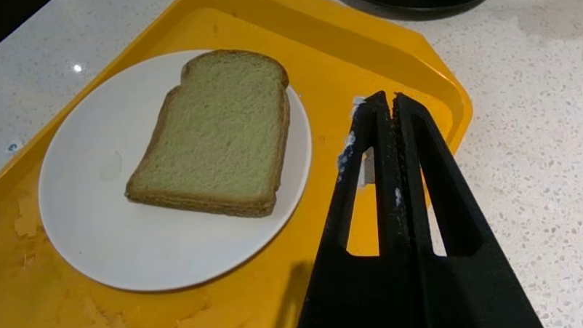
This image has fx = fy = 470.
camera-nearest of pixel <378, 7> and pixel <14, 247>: pixel <14, 247>
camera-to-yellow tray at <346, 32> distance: 40.7 cm
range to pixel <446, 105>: 38.9 cm
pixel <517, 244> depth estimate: 32.9 cm
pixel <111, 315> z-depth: 34.1 cm
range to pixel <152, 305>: 34.0 cm
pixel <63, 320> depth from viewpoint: 34.3 cm
